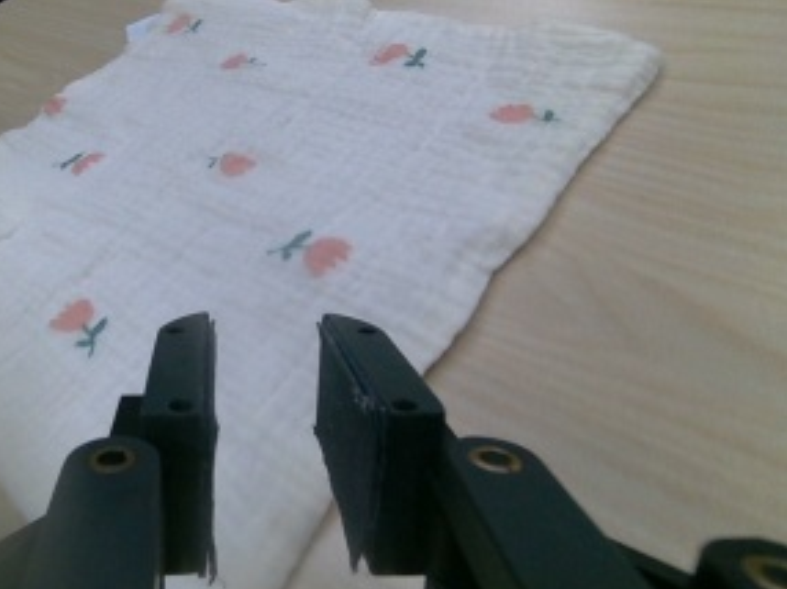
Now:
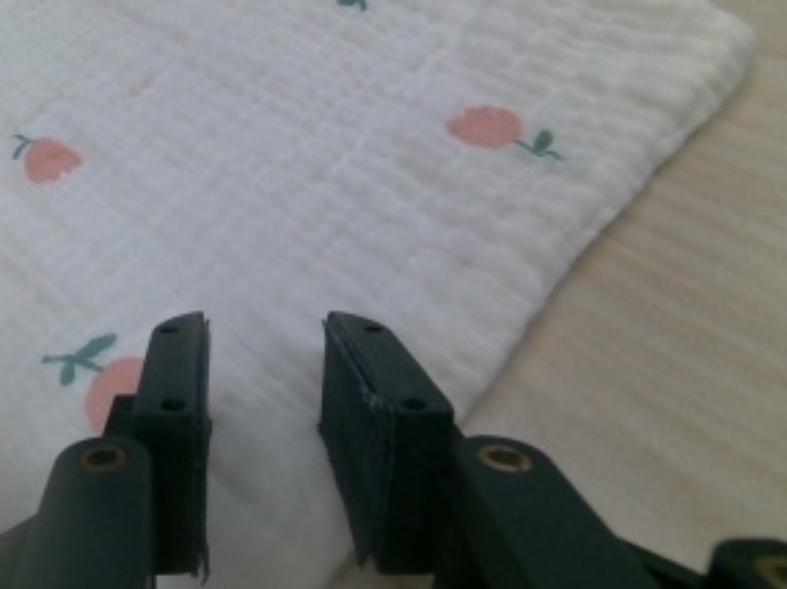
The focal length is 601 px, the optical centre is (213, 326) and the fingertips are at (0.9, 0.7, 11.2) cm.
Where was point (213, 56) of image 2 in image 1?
[330, 101]
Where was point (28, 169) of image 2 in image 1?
[223, 170]
